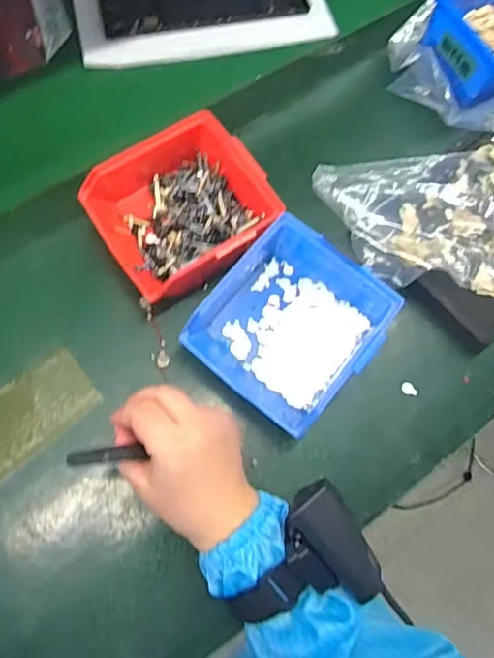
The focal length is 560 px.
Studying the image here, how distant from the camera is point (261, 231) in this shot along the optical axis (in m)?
0.447

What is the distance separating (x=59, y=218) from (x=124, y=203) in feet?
0.197

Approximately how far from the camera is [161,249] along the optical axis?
0.491m

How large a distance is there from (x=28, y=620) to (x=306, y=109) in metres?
0.503

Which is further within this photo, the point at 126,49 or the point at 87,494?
the point at 126,49

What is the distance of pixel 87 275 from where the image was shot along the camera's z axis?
1.563 ft

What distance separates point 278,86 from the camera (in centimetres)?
56.2

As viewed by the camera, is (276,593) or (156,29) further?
(156,29)

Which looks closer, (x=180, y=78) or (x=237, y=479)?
(x=237, y=479)

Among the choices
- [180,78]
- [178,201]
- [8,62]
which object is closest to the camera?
[8,62]

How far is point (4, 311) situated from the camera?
18.10 inches

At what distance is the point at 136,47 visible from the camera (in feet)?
1.867

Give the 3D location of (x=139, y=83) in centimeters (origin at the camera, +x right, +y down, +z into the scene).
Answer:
(-11.0, -25.3, 54.9)

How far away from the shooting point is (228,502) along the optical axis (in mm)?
383

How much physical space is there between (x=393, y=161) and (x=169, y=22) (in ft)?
0.950

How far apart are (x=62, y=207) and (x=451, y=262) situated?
355 mm

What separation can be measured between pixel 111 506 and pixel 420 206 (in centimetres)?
37.5

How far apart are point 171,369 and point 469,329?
10.19 inches

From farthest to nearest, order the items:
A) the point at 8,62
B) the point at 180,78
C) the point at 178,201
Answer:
the point at 180,78, the point at 178,201, the point at 8,62

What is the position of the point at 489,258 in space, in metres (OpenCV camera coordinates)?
(0.219, -0.065, 0.516)

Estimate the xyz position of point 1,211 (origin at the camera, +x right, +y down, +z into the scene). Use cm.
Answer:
(-22.3, -10.6, 48.7)

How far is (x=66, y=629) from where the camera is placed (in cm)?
40.5

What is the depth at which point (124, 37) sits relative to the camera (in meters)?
0.575
